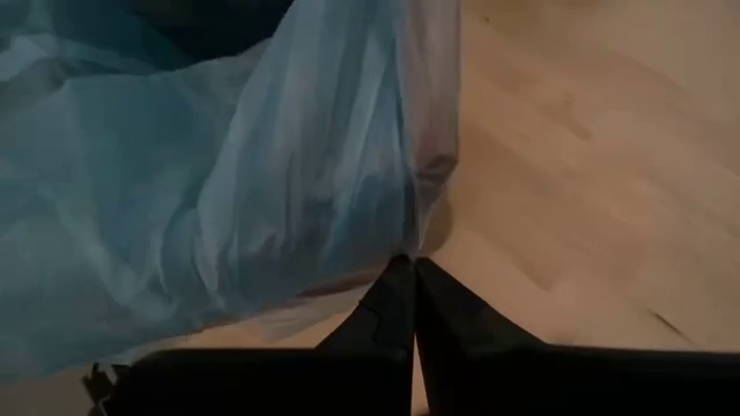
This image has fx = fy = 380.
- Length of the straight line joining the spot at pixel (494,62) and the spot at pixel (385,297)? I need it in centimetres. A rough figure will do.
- ~42 cm
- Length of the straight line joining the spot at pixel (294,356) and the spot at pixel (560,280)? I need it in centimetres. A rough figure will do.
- ~39 cm
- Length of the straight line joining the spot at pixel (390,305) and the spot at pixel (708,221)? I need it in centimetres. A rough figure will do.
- ~39 cm
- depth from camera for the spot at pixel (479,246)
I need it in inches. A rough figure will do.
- ~16 in
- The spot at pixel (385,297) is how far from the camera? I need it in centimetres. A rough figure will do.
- ~8 cm
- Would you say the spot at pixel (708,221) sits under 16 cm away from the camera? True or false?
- false
